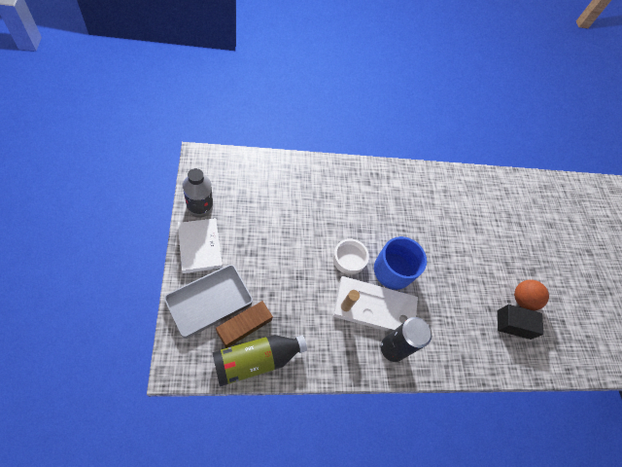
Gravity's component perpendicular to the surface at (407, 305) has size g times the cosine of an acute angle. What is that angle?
0°
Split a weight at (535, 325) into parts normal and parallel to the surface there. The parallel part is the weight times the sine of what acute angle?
0°
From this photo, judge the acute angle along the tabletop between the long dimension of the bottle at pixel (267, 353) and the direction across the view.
18°
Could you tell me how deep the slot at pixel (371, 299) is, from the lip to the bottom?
0.4 cm
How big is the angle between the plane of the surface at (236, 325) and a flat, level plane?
0°
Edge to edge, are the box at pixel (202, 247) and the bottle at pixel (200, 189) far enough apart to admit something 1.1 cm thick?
Yes
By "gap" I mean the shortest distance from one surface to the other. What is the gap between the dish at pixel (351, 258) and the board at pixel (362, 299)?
1.4 cm
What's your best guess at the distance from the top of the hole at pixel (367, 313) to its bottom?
0.3 cm
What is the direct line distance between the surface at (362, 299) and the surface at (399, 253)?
14.5 cm
